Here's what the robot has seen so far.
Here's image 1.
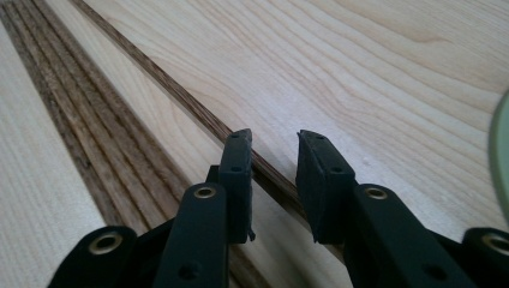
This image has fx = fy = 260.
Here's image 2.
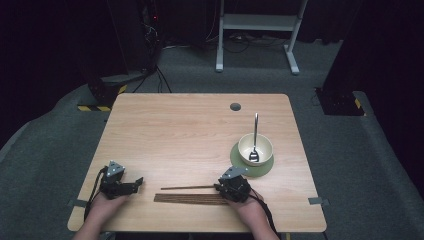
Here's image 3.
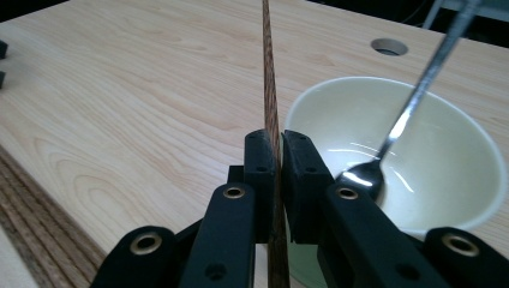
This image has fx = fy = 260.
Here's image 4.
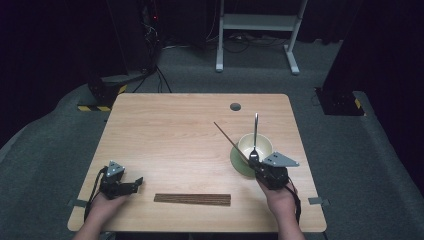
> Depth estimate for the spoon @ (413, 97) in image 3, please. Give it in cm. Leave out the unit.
18.1
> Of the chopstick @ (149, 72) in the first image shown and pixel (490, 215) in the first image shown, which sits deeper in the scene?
chopstick @ (149, 72) in the first image shown
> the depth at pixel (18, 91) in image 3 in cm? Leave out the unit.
30.7
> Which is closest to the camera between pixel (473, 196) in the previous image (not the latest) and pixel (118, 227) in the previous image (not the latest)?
pixel (473, 196) in the previous image (not the latest)
